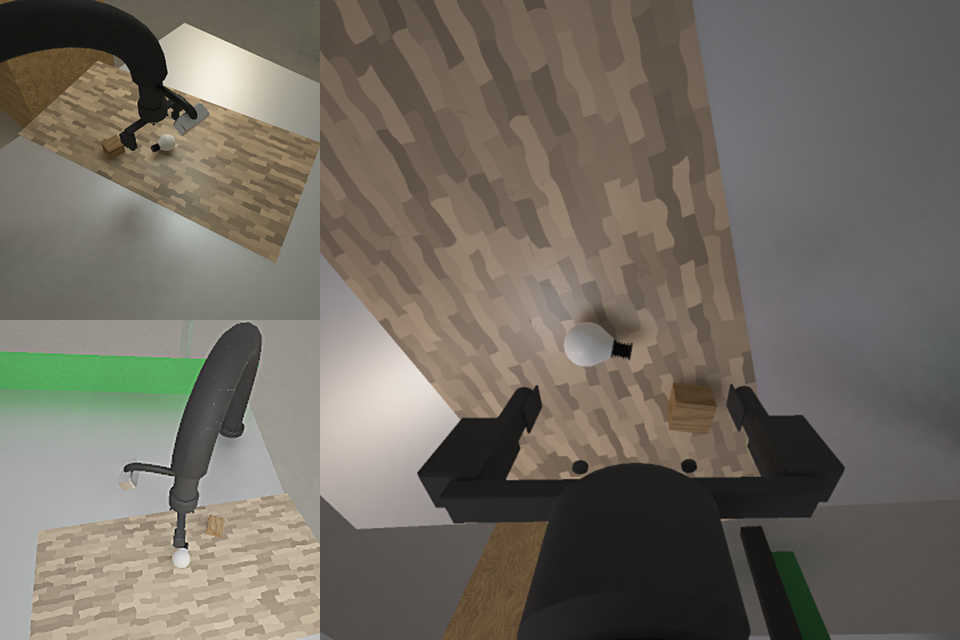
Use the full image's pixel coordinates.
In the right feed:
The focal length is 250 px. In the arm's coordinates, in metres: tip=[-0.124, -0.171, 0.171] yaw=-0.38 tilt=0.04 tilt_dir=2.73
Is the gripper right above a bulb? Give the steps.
Bulb: at (593, 345)
Spot straight below the gripper: (639, 320)
Offset right in the image ≈ -0.035 m
Offset up in the image ≈ -0.006 m
Image right, in the arm's axes = (cos(yaw), sin(yaw)) = (cos(-0.38), sin(-0.38)) = (0.929, -0.371)
Image up, in the arm's axes = (-sin(yaw), cos(yaw)) = (0.371, 0.929)
Move = offset right * image right + offset up * image up = -0.035 * (0.929, -0.371) + (-0.006) * (0.371, 0.929) = (-0.035, 0.007) m
Target = tip + move = (-0.124, -0.171) + (-0.035, 0.007) = (-0.159, -0.164) m
Length of the move = sqrt((-0.035)^2 + 0.007^2) = 0.036 m
Lined up (within 0.02 m)? 0.036 >= 0.02, so no
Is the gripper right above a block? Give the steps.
Block: at (691, 408)
Spot straight below the gripper: (639, 320)
Offset right in the image ≈ 0.050 m
Offset up in the image ≈ -0.077 m
Image right, in the arm's axes = (cos(yaw), sin(yaw)) = (cos(-0.38), sin(-0.38)) = (0.929, -0.371)
Image up, in the arm's axes = (-sin(yaw), cos(yaw)) = (0.371, 0.929)
Move = offset right * image right + offset up * image up = 0.050 * (0.929, -0.371) + (-0.077) * (0.371, 0.929) = (0.018, -0.090) m
Target = tip + move = (-0.124, -0.171) + (0.018, -0.090) = (-0.106, -0.261) m
Length of the move = sqrt(0.018^2 + (-0.090)^2) = 0.092 m
Lined up (within 0.02 m)? 0.092 >= 0.02, so no
